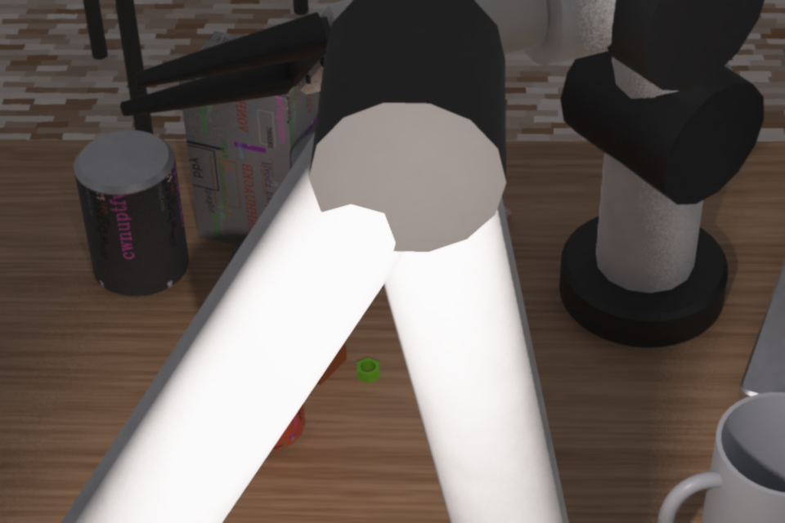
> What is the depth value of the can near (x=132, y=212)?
121 centimetres
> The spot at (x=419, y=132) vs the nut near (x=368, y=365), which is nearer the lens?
the spot at (x=419, y=132)
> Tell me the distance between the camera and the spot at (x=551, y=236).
131 centimetres
